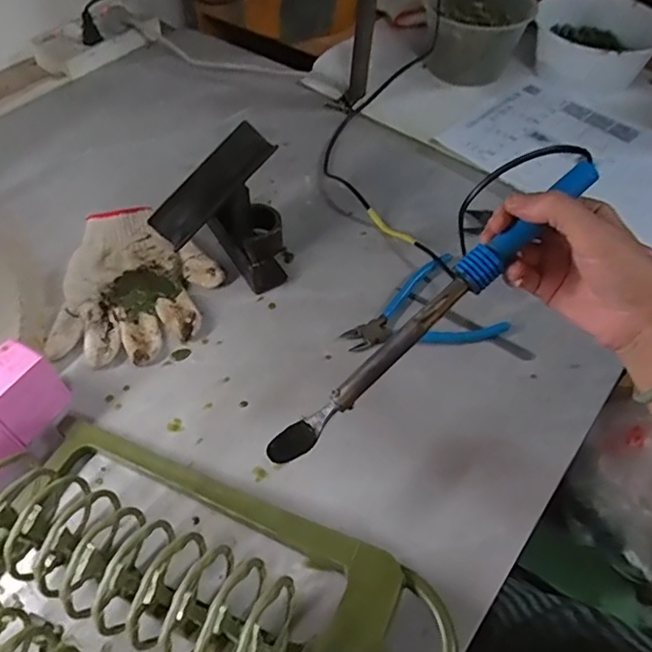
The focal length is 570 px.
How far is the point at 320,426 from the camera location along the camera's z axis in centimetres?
39.1

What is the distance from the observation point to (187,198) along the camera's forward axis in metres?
0.565

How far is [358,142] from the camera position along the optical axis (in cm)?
76.6

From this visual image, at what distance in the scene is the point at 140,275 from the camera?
58.5 centimetres

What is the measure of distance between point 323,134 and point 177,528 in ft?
1.787

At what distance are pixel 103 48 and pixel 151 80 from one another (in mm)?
107

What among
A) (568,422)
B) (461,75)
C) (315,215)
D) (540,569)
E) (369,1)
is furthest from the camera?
(540,569)

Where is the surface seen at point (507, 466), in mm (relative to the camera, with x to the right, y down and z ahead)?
(146, 113, 463)

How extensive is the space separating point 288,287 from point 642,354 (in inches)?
12.80

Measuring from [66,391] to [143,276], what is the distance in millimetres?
148

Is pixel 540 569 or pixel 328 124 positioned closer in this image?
pixel 328 124

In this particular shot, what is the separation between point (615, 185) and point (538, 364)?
0.326m

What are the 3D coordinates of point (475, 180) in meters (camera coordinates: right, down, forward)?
(0.183, -0.179, 0.706)

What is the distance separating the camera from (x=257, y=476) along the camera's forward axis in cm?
45.6

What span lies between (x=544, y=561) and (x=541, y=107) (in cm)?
84.7

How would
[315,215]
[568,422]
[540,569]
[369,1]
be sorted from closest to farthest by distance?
1. [568,422]
2. [315,215]
3. [369,1]
4. [540,569]

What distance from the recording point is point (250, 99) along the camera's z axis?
0.831 metres

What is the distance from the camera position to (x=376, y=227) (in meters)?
0.645

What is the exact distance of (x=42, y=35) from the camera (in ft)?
2.830

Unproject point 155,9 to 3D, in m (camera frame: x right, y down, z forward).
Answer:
(-0.321, -0.597, 1.082)

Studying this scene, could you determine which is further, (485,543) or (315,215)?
(315,215)

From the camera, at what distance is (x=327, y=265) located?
23.85 inches

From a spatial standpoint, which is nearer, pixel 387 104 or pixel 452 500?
pixel 452 500
